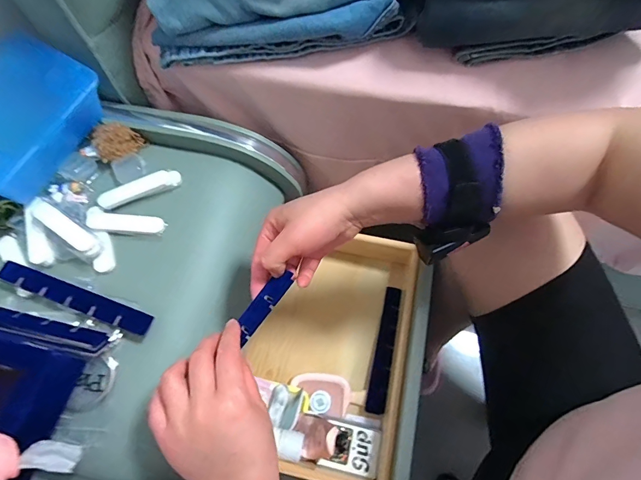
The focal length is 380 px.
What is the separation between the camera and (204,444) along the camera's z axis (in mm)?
276

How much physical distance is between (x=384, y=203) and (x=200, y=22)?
0.276 metres

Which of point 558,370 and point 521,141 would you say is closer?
point 521,141

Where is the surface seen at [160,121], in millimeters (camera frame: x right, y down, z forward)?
(-209, -155, 494)

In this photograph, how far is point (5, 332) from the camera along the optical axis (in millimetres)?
367

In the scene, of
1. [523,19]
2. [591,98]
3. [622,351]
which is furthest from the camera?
[622,351]

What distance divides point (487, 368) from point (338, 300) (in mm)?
233

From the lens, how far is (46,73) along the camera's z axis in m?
0.402

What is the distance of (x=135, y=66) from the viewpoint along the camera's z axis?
19.17 inches

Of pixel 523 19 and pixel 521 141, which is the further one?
pixel 523 19

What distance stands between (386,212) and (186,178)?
0.889ft

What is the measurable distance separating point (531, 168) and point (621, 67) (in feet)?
0.685

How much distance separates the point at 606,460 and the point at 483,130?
25.6 centimetres

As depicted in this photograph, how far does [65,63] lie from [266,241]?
0.297 meters

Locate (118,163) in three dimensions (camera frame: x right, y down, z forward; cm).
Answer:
(-25.4, -9.6, 47.6)

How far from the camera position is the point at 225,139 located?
485 mm

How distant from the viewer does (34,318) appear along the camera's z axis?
39.2cm

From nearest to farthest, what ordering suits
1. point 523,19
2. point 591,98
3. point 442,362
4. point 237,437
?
point 237,437, point 523,19, point 591,98, point 442,362

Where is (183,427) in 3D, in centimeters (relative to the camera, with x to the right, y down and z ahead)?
(-10.1, 14.0, 28.0)

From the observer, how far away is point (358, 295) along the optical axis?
60.6 cm

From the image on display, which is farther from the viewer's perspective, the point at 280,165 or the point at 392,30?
the point at 280,165

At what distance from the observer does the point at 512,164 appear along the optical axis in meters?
0.309

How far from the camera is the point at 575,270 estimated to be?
1.474 ft
